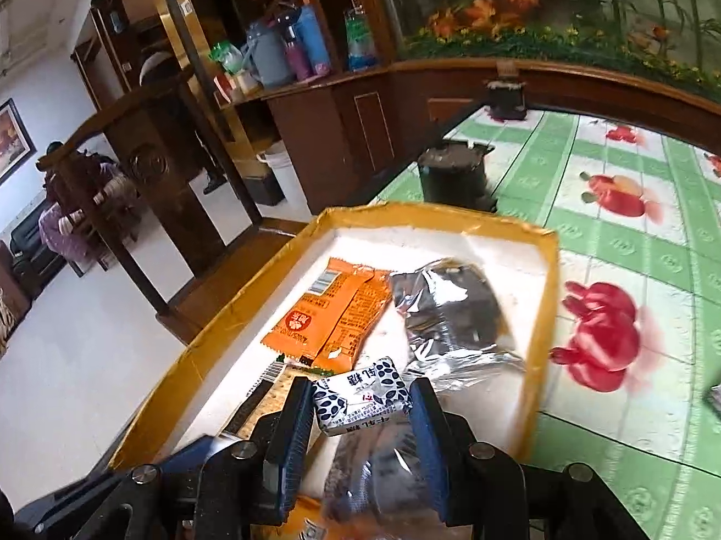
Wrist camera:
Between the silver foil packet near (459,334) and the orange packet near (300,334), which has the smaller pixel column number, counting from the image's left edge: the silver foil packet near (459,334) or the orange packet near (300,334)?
the orange packet
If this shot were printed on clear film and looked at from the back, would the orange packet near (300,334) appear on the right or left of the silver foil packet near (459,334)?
right
